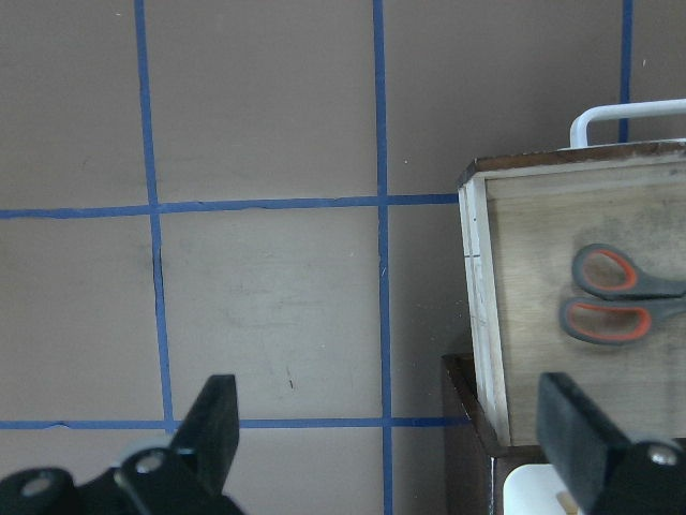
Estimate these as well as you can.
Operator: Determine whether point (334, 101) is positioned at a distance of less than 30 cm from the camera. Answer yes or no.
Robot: No
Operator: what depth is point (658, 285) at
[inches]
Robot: Around 15.4 in
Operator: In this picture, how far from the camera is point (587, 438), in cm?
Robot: Around 11.0 cm
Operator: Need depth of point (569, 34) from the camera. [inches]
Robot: Around 19.1 in
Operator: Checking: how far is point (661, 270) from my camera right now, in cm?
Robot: Around 39.5 cm
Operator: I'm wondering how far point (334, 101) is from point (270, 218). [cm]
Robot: Around 13.5 cm
